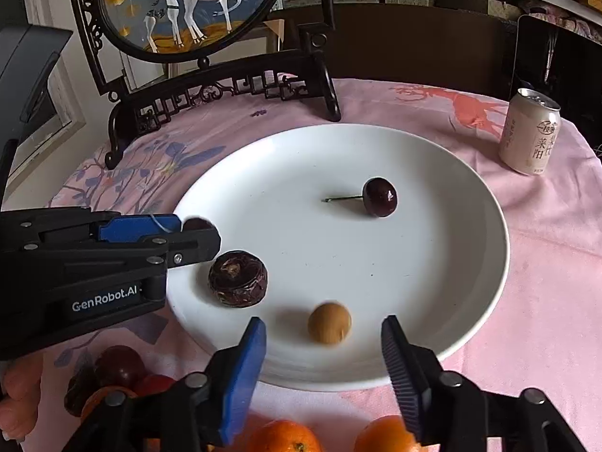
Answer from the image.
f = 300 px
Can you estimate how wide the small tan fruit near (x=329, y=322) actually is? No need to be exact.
1 inch

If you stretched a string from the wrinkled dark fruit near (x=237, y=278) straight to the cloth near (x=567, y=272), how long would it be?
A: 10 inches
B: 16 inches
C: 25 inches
A

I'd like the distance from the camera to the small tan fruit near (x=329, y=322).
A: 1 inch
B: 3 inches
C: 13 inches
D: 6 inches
D

